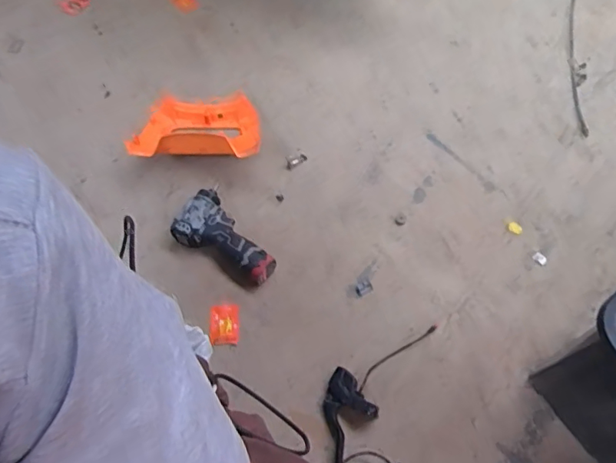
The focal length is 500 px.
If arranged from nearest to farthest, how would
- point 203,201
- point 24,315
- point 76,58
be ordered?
point 24,315 → point 203,201 → point 76,58

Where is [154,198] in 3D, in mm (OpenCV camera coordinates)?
(-294, -64, 958)

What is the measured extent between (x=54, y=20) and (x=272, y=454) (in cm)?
114.0

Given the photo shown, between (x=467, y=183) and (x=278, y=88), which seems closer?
(x=467, y=183)

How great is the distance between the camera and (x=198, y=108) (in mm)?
1030

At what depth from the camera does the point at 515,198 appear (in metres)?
0.946

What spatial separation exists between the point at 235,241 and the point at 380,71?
0.506 meters

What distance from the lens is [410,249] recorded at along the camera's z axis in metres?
0.908

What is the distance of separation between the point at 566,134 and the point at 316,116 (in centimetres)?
51.2

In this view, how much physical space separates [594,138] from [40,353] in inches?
43.67

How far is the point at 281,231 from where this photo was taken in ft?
3.057

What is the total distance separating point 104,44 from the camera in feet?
3.721

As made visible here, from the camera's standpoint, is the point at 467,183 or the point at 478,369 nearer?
the point at 478,369

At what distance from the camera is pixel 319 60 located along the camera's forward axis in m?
1.098

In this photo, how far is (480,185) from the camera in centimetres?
96.7

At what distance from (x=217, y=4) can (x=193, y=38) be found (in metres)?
0.115

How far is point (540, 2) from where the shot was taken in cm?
117.1

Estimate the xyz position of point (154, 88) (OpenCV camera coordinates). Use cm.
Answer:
(-33.1, -30.9, 107.9)

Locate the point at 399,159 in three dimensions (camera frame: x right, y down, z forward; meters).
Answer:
(0.184, -0.144, 0.999)

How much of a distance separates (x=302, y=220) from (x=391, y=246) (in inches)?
6.82

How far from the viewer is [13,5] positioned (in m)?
1.181

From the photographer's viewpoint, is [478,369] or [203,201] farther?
[203,201]

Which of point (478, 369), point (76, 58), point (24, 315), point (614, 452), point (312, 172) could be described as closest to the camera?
point (24, 315)
